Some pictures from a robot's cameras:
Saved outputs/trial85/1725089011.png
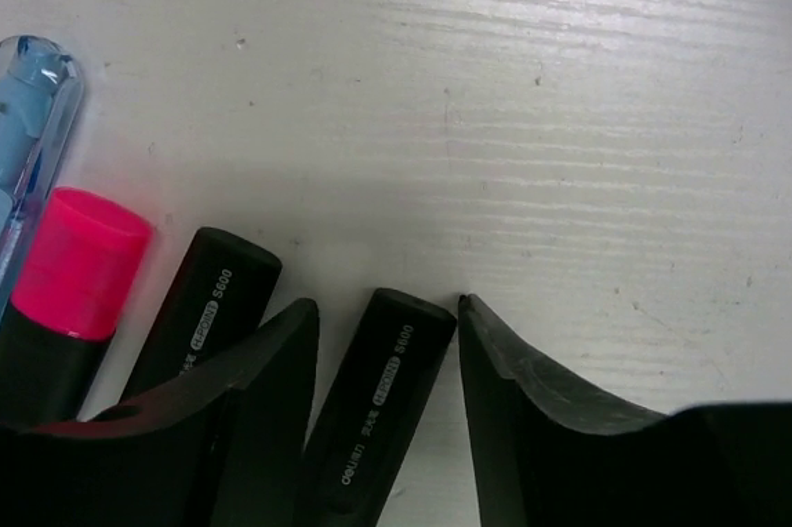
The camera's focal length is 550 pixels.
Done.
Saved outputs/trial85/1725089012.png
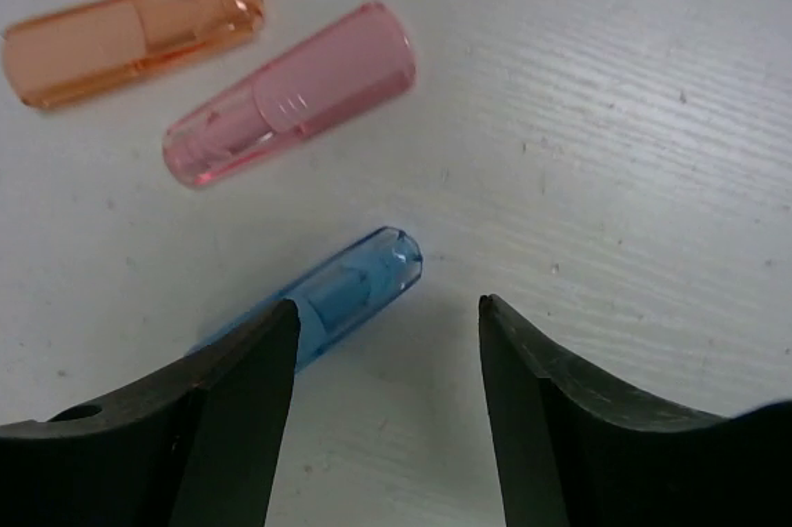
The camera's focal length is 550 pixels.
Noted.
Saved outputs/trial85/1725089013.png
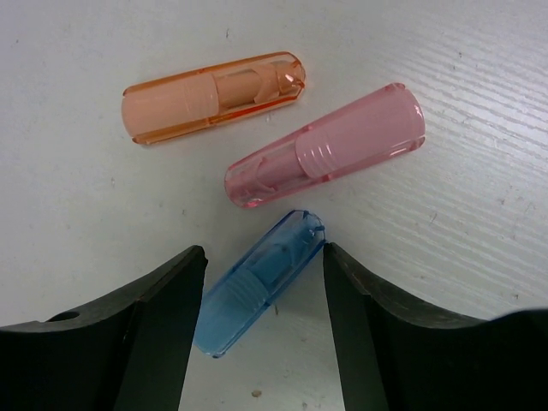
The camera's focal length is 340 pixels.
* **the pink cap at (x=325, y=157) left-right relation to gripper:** right
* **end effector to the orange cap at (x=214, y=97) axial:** 0.046 metres
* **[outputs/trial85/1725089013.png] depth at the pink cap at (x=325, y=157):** 0.135 metres
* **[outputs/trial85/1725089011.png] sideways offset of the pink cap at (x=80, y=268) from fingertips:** 0.077 metres left
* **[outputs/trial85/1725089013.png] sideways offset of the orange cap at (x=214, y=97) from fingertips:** 0.020 metres left
